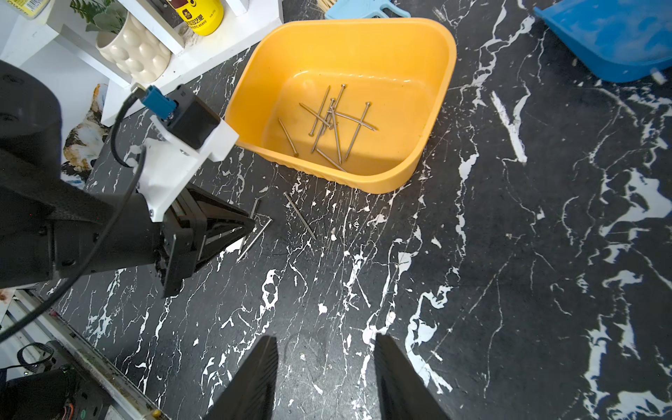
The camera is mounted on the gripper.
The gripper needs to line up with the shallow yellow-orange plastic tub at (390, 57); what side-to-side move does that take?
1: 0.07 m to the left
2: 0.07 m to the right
2
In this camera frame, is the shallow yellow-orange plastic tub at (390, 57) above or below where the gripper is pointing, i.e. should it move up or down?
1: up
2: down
1
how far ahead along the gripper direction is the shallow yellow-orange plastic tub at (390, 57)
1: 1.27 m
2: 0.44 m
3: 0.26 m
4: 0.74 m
3
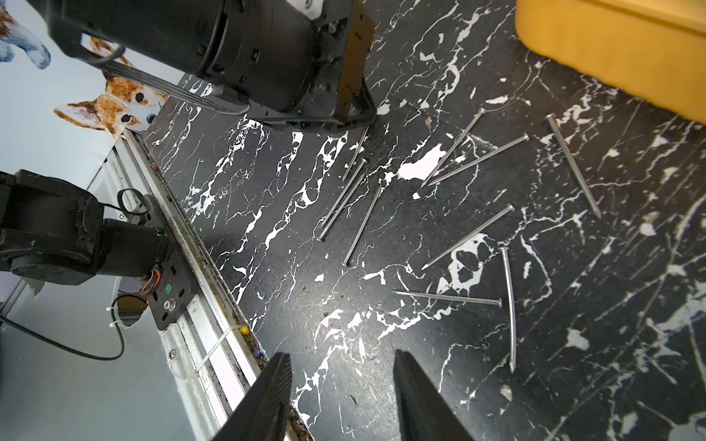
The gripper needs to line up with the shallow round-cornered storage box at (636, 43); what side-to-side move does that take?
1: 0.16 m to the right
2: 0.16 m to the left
1
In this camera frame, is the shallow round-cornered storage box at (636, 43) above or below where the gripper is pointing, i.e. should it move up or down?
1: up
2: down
1
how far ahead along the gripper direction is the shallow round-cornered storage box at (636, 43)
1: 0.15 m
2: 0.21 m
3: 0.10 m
3
